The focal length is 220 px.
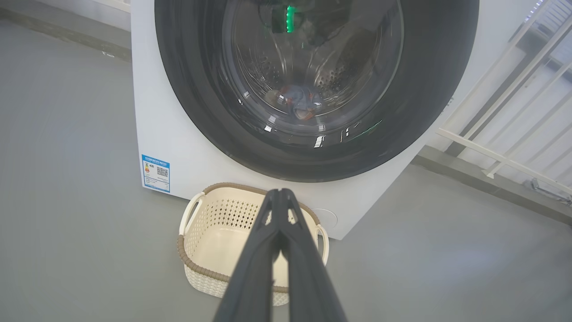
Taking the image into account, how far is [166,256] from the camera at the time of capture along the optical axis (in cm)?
47.5

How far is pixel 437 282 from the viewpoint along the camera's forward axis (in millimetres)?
655

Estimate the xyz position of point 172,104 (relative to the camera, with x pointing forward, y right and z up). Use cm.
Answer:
(41.2, -21.3, 9.8)

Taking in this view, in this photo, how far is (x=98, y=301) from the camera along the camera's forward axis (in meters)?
0.374

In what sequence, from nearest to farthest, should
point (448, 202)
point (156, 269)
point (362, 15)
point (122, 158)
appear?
1. point (362, 15)
2. point (156, 269)
3. point (122, 158)
4. point (448, 202)

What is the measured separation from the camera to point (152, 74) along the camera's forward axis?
38.7 centimetres

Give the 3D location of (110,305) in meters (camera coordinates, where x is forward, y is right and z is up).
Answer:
(0.375, -0.313, -0.266)

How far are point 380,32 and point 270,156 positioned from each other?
0.909 feet

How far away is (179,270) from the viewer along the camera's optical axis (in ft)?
1.512

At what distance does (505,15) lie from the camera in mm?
301

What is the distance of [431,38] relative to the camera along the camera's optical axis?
30.5 centimetres

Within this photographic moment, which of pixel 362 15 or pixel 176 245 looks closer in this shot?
pixel 362 15

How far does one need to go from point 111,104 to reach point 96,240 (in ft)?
1.700

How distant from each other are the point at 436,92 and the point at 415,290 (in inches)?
22.31

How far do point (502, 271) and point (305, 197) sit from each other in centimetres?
88.1

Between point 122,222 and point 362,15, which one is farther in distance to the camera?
point 122,222

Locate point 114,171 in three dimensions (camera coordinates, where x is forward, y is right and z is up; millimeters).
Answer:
(591, -470, -42)

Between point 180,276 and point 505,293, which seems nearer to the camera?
point 180,276

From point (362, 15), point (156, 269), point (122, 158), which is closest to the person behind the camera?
point (362, 15)

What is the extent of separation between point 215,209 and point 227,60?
33.9cm

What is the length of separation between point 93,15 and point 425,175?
5.975 feet

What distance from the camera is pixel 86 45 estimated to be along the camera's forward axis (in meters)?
0.871

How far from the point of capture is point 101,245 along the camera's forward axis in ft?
1.458
